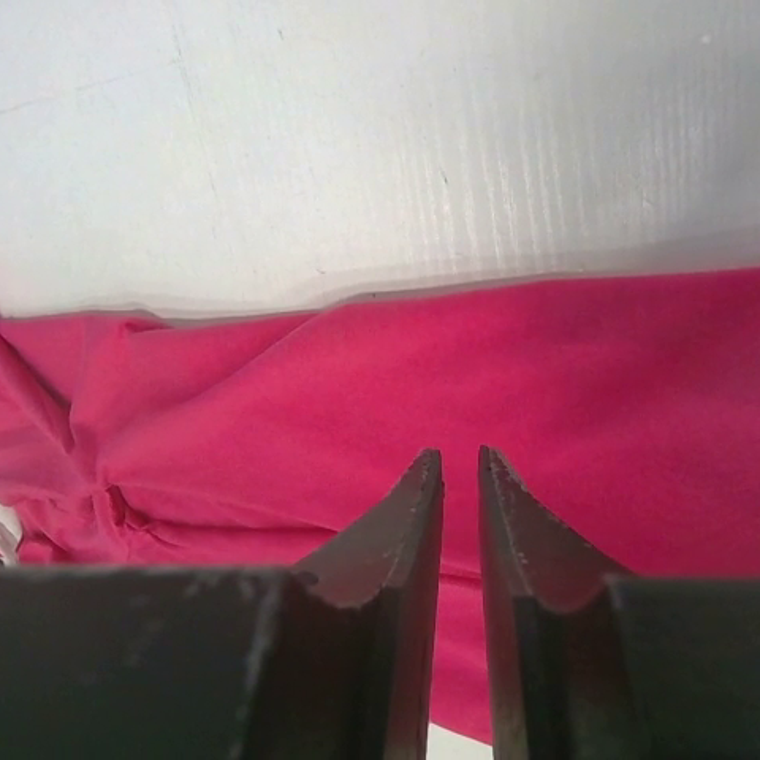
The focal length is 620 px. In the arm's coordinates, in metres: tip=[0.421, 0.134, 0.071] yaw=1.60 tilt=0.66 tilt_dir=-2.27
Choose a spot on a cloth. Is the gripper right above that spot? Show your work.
Cloth: pixel (746, 423)
Going straight down, the gripper lands at: (546, 380)
Error right in the picture: about 0.058 m
Error up in the picture: about 0.000 m
Picture right, in the arm's axes = (cos(yaw), sin(yaw)) = (cos(1.60), sin(1.60)) = (-0.029, 1.000)
Picture up, in the arm's axes = (-sin(yaw), cos(yaw)) = (-1.000, -0.029)
Move = error right * picture right + error up * picture up = 0.058 * (-0.029, 1.000) + 0.000 * (-1.000, -0.029) = (-0.002, 0.058) m
New position = tip + move = (0.421, 0.134) + (-0.002, 0.058) = (0.419, 0.192) m
Length of the move = sqrt((-0.002)^2 + 0.058^2) = 0.058 m
Lined up (within 0.02 m)? 0.058 >= 0.02, so no
